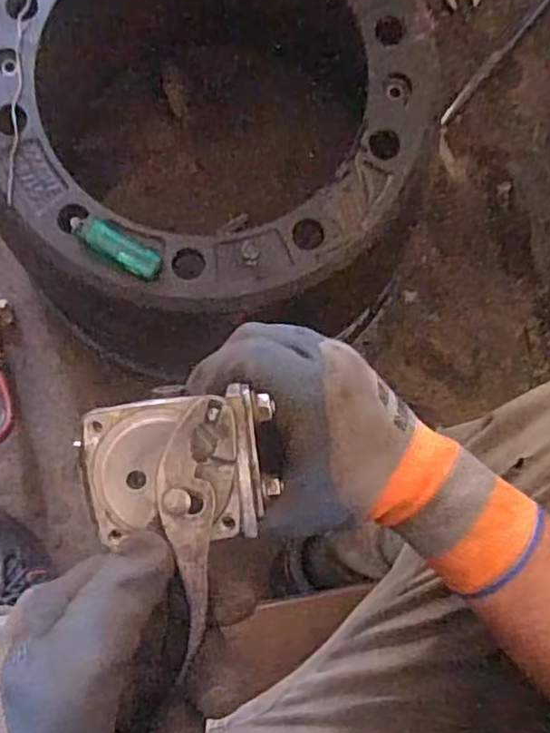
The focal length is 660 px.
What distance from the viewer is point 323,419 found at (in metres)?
0.301

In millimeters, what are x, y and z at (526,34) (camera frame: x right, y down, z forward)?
(315, -410, 890)

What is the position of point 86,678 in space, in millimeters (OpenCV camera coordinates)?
(-66, 109, 220)

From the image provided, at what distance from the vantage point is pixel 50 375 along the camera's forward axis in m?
0.804

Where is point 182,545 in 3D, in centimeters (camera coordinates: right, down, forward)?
(-3.7, 7.2, 25.7)

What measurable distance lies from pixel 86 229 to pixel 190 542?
36.3 cm

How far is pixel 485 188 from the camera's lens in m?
0.863

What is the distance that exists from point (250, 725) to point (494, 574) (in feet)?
0.693

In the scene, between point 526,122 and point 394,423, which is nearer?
point 394,423

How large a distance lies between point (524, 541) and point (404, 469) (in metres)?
0.067

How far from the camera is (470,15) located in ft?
2.931

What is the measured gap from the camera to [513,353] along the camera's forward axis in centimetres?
82.3

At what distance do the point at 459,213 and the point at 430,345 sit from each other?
0.171 m

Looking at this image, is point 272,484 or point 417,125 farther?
point 417,125

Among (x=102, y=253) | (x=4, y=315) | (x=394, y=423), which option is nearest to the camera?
(x=394, y=423)

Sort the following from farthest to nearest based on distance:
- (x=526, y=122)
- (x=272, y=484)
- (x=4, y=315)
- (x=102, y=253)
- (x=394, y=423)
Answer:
(x=526, y=122), (x=4, y=315), (x=102, y=253), (x=394, y=423), (x=272, y=484)

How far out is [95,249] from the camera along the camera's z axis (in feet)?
1.802

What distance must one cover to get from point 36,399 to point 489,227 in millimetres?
599

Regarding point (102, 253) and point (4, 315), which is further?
point (4, 315)

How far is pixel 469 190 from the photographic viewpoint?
33.85 inches

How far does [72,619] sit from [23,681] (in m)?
0.026

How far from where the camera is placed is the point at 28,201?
562 millimetres

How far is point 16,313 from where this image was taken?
797mm
